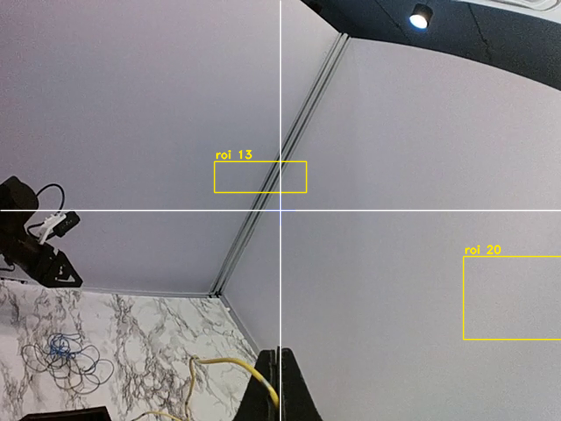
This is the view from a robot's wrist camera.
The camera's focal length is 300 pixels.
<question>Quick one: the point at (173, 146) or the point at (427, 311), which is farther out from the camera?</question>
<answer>It would be the point at (173, 146).</answer>
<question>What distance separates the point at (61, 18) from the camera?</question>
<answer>It's about 43 centimeters away.</answer>
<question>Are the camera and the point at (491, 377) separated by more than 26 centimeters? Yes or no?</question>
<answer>Yes</answer>
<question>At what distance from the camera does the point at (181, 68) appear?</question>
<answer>The camera is 64 centimeters from the point at (181, 68).</answer>
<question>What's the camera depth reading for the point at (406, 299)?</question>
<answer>I'd say 57 centimeters.</answer>
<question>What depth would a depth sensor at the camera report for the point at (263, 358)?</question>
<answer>8 centimeters.</answer>
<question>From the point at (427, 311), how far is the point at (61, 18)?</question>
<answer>~96 centimeters</answer>
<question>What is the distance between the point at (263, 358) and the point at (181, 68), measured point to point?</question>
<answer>Straight line: 70 centimeters.</answer>
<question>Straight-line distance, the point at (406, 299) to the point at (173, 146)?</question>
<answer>Straight line: 65 centimeters.</answer>
